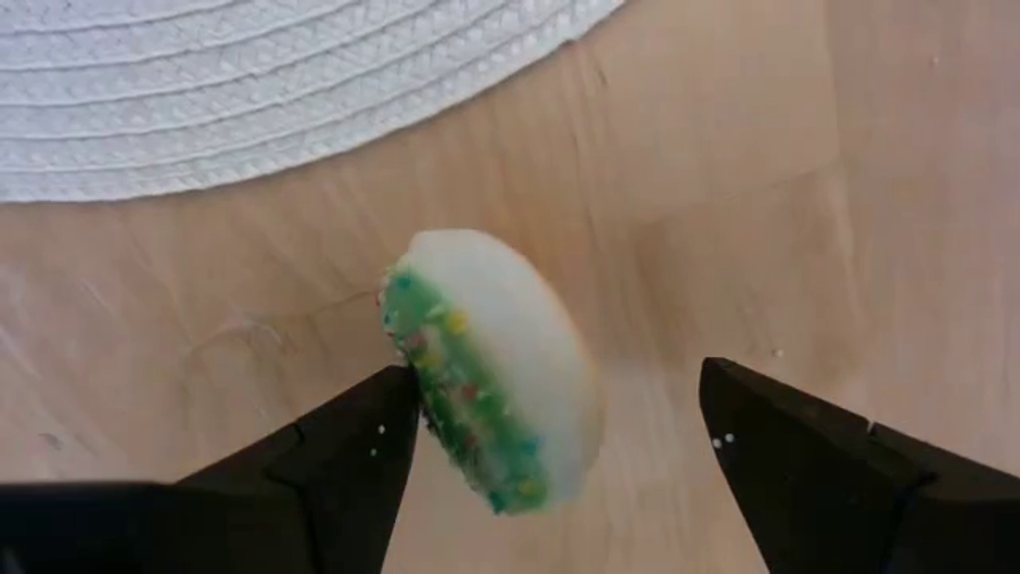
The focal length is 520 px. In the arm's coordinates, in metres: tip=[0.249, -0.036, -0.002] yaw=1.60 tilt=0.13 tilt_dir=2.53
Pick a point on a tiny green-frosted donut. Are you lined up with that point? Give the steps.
Tiny green-frosted donut: at (475, 319)
Spot straight below the gripper: (561, 377)
Offset right in the image ≈ -0.018 m
Offset up in the image ≈ 0.018 m
Image right, in the arm's axes = (cos(yaw), sin(yaw)) = (cos(1.60), sin(1.60)) = (-0.029, 1.000)
Image up, in the arm's axes = (-sin(yaw), cos(yaw)) = (-1.000, -0.029)
Move = offset right × image right + offset up × image up = -0.018 × (-0.029, 1.000) + 0.018 × (-1.000, -0.029) = (-0.017, -0.019) m
Target = tip + move = (0.249, -0.036) + (-0.017, -0.019) = (0.232, -0.055) m
Distance to move = √((-0.017)² + (-0.019)²) = 0.025 m
Lined up (within 0.02 m)? 0.025 ≥ 0.02, so no
